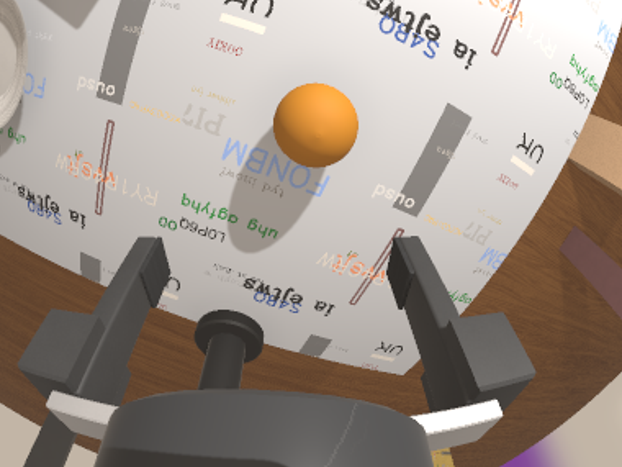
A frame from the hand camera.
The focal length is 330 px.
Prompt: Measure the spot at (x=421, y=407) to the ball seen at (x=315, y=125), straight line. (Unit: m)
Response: 2.289 m

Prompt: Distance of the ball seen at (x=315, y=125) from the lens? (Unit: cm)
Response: 21.6 cm

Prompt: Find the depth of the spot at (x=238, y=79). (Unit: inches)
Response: 10.1 in

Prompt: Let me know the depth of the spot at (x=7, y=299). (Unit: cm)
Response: 141.7 cm

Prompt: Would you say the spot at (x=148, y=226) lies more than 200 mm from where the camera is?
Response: yes

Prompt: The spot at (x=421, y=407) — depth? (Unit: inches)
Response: 77.5 in

